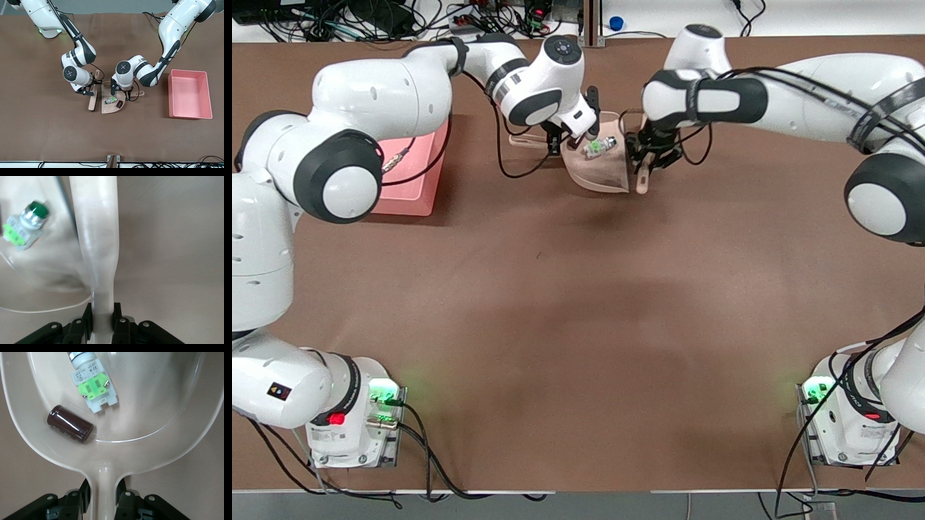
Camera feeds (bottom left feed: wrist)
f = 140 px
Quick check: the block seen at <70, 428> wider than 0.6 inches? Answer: Yes
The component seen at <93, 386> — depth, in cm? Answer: Maybe 17.1 centimeters.
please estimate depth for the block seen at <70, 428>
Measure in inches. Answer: Approximately 7.0 inches.
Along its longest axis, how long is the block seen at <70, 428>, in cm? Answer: My estimate is 5.7 centimeters.
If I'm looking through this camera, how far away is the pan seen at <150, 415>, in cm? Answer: Roughly 18.9 centimeters from the viewpoint.
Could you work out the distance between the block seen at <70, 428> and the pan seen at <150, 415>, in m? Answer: About 0.111 meters, straight-line.
